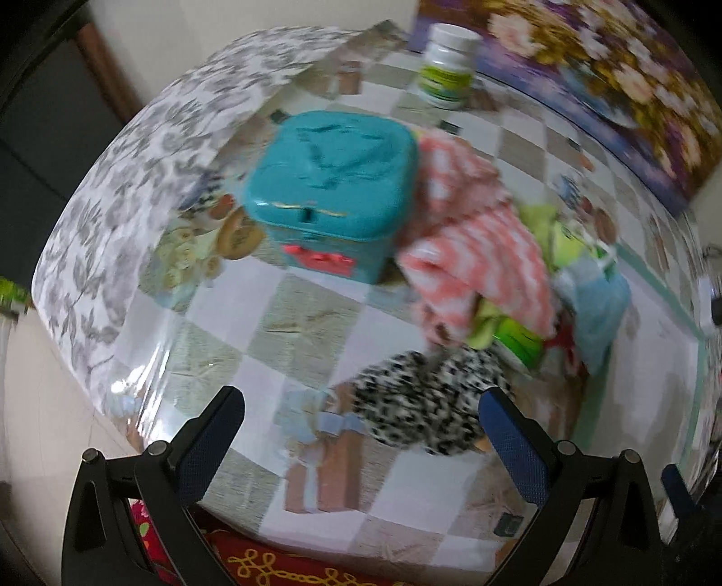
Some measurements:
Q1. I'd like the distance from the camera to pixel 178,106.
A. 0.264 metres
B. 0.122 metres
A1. A

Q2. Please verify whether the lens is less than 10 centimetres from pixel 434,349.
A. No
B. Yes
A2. A

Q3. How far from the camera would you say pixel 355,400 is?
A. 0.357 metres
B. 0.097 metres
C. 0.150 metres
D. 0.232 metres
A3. C

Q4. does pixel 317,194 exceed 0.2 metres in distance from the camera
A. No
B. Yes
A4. A

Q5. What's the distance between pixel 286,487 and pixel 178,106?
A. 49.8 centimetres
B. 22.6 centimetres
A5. A

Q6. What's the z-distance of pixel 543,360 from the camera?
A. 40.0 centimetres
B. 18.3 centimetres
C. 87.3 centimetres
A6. B

